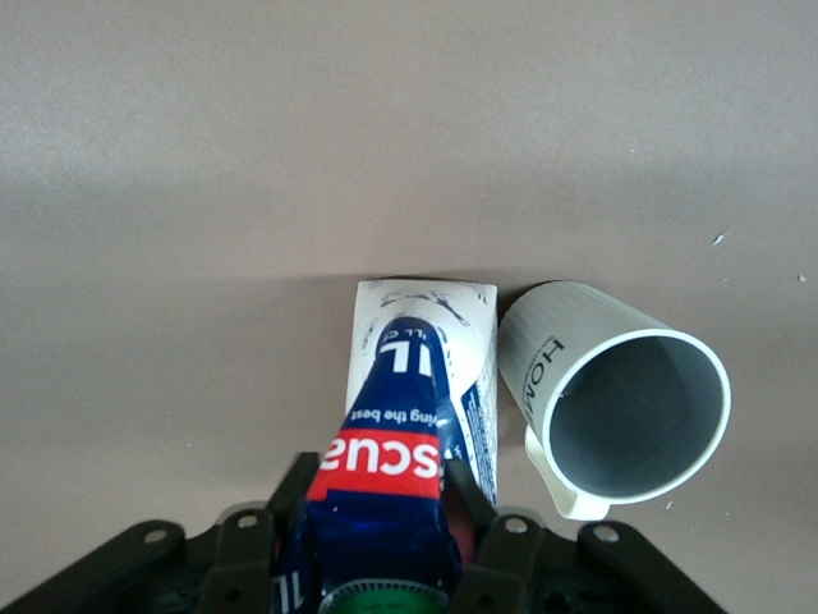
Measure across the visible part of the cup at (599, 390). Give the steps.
Actual size ≈ 8.0 cm
Edges: (527, 419), (707, 347)
Apparent size = √((707 - 527)² + (419 - 347)²) = 194 px
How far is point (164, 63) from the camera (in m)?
0.238
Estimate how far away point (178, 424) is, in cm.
29.3
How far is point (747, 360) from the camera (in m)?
0.310
